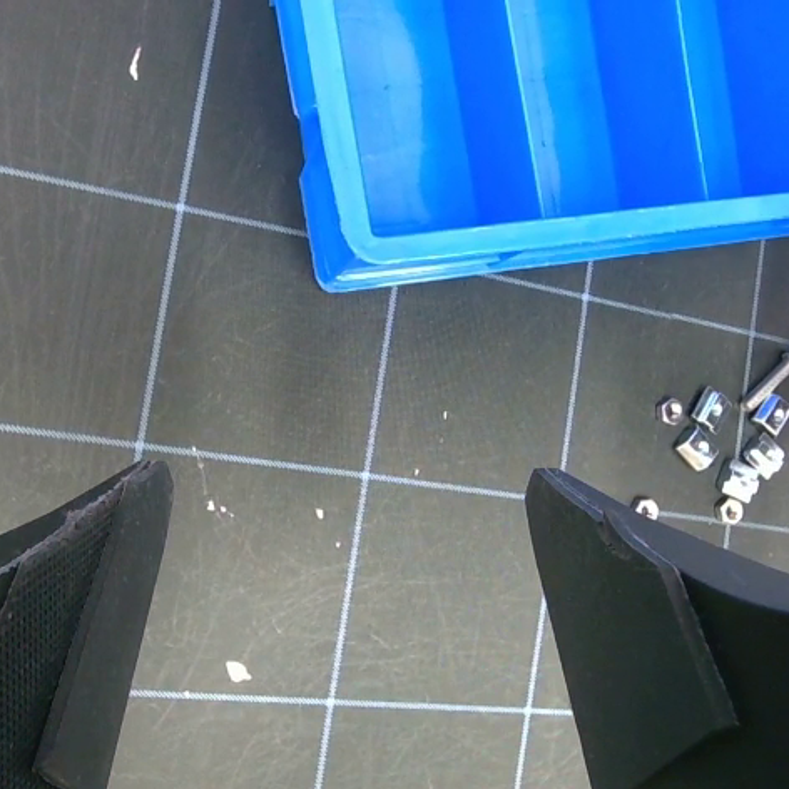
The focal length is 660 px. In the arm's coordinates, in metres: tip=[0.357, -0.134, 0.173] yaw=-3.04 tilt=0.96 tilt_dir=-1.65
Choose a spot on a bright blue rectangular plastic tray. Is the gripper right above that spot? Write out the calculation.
Bright blue rectangular plastic tray: pixel (485, 134)
Spot straight below the gripper: (264, 464)
Error right in the image ≈ 0.097 m
Error up in the image ≈ 0.153 m
Image right, in the arm's axes = (cos(yaw), sin(yaw)) = (cos(-3.04), sin(-3.04)) = (-0.995, -0.101)
Image up, in the arm's axes = (-sin(yaw), cos(yaw)) = (0.101, -0.995)
Move = error right × image right + error up × image up = 0.097 × (-0.995, -0.101) + 0.153 × (0.101, -0.995) = (-0.081, -0.162) m
Goal = tip + move = (0.357, -0.134) + (-0.081, -0.162) = (0.276, -0.296) m
Length of the move = √((-0.081)² + (-0.162)²) = 0.181 m
Lined up (within 0.02 m)? 0.181 ≥ 0.02, so no
